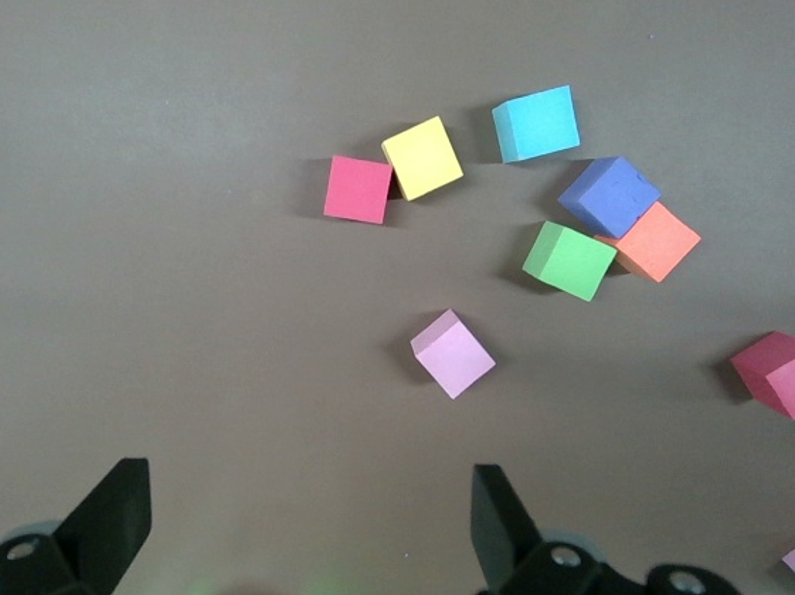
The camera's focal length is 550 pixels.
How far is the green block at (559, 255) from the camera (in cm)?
55.0
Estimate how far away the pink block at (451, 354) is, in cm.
58.1
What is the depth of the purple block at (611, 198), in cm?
55.8
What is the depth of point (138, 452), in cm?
67.0
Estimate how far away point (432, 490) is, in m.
0.671
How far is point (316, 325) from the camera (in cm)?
63.6
